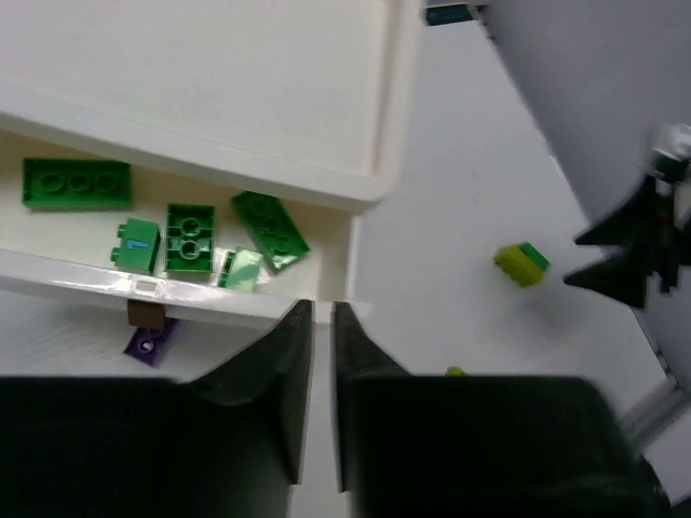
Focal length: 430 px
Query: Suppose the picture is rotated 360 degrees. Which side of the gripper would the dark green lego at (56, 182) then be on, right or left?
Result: left
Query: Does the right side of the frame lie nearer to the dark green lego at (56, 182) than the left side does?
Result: no
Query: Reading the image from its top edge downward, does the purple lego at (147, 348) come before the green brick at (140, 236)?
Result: no
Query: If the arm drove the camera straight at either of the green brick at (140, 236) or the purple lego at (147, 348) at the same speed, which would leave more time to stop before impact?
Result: the purple lego
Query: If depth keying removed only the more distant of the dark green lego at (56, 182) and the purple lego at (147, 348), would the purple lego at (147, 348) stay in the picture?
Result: no
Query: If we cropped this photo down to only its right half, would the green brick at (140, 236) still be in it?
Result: no
